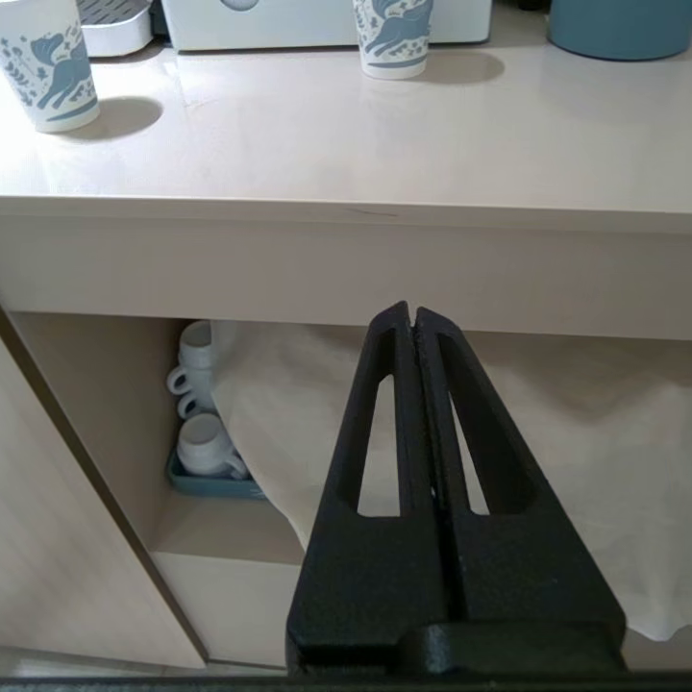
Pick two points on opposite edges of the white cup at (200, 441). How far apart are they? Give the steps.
Actual size ≈ 7.8 cm
Edge pixels: (188, 420), (219, 475)
Size in the image = √((219 − 188)² + (475 − 420)²) = 63 px
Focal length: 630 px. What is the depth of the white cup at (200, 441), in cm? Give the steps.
Distance = focal length × actual size / size in the image = 630 × 7.8 / 63 = 78.0 cm
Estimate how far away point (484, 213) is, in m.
0.361
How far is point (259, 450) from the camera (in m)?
0.710
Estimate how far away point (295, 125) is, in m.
0.444
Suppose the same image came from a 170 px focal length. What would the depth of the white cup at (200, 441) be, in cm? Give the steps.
Distance = focal length × actual size / size in the image = 170 × 7.8 / 63 = 21.0 cm
